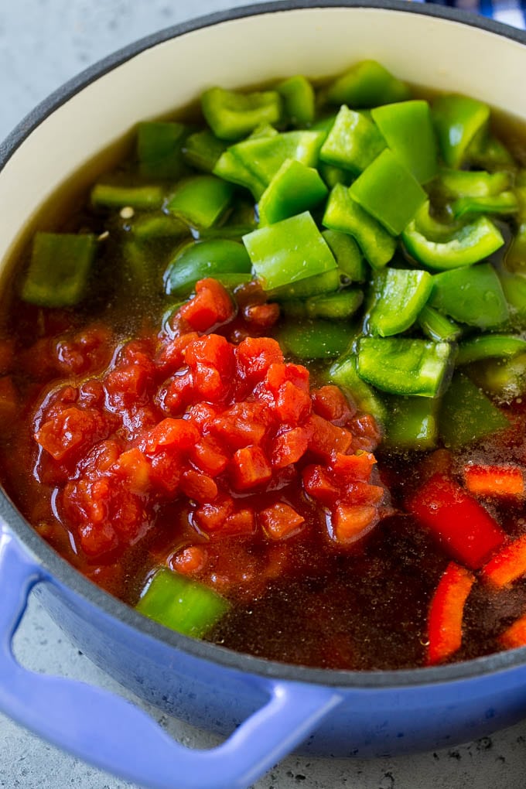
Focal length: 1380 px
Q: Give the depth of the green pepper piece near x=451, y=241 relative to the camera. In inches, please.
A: approximately 19.4in
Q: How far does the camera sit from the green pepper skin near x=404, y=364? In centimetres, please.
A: approximately 46.1cm
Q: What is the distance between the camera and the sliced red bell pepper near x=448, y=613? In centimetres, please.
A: approximately 41.9cm
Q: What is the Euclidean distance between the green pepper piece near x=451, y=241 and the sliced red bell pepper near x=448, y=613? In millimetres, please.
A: approximately 142mm
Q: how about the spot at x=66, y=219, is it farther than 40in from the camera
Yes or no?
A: no
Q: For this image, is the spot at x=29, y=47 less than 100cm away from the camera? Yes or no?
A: yes
